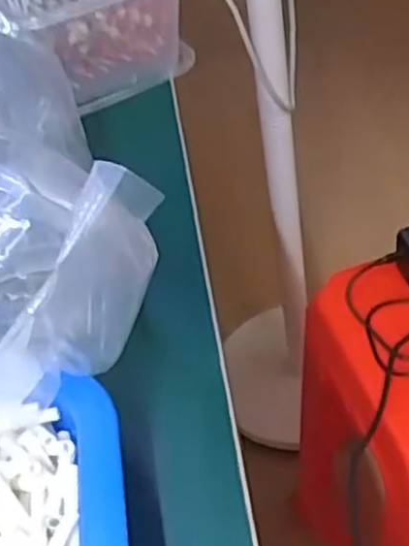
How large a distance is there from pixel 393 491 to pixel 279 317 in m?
0.654

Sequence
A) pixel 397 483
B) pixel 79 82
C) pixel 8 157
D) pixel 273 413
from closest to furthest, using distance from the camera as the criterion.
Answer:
pixel 8 157 < pixel 79 82 < pixel 397 483 < pixel 273 413

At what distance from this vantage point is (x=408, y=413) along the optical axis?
589 mm

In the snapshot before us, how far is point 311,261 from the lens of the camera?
6.240ft

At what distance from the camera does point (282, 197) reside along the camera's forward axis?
3.104 feet

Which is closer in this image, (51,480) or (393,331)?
(51,480)

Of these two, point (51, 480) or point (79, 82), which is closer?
point (51, 480)

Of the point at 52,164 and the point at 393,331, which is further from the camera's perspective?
the point at 393,331

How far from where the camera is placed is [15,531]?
0.252 m

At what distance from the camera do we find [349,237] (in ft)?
6.273

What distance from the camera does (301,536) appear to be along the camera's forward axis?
3.339 feet

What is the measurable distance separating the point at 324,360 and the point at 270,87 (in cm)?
31.6

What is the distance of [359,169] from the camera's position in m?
1.874

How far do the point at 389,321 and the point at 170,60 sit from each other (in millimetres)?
331

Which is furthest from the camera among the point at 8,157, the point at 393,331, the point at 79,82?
the point at 393,331

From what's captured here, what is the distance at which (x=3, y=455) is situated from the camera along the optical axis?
0.908 ft

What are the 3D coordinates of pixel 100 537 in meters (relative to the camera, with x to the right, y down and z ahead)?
(-0.034, 0.087, 0.245)

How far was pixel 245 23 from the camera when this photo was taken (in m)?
0.789

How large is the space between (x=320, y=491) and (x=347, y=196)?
0.987 meters

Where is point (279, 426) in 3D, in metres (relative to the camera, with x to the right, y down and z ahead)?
(0.116, 0.237, 1.126)

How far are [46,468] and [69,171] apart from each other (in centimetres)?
12.9

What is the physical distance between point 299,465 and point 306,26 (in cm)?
114.0

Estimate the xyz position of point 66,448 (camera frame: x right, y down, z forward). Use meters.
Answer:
(-0.049, 0.064, 0.273)
